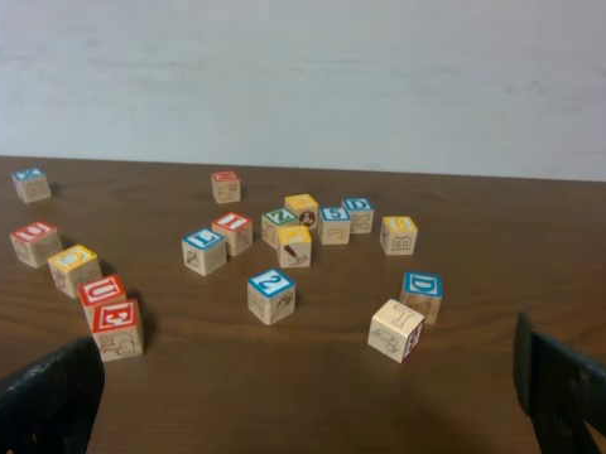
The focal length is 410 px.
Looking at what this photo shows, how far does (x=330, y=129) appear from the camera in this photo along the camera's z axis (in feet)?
1.943

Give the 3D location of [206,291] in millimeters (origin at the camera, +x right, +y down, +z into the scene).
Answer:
(-87, 59, 372)

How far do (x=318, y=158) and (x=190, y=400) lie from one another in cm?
41.6

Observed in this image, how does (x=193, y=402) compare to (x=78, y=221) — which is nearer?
(x=193, y=402)

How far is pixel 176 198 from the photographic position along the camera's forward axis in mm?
523

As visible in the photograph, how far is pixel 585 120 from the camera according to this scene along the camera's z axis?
22.94 inches

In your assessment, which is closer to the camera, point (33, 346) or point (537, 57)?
point (33, 346)

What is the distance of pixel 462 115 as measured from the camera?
22.85 inches

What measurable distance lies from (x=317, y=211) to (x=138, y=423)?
0.274 meters

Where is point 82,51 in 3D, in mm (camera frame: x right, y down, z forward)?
(-292, -234, 541)

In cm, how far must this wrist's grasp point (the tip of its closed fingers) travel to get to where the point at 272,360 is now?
22.6

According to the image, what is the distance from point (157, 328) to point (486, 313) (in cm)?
28.3

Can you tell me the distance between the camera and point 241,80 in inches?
22.00

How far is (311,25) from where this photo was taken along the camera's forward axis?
20.66 inches

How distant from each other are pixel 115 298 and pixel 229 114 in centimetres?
34.5

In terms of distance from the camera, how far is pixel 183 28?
1.728 ft

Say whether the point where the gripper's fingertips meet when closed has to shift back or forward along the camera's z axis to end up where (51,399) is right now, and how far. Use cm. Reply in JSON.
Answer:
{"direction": "back", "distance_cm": 2.1}

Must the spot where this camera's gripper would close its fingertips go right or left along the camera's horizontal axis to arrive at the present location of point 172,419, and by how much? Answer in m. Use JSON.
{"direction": "left", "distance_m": 0.085}

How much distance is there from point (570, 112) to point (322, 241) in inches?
16.72

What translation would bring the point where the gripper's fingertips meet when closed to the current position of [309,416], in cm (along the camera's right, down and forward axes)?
(0.4, 9.1, 17.5)

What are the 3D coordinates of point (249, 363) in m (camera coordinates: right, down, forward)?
(-0.040, 0.102, 0.306)

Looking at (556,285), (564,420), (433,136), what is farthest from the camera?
(433,136)

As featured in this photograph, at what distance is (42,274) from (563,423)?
1.384 feet

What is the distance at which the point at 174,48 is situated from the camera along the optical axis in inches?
21.22

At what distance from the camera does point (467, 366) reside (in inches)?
12.27

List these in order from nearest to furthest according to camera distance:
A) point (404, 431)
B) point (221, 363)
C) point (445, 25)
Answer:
point (404, 431) → point (221, 363) → point (445, 25)

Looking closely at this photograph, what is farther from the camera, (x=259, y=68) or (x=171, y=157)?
(x=171, y=157)
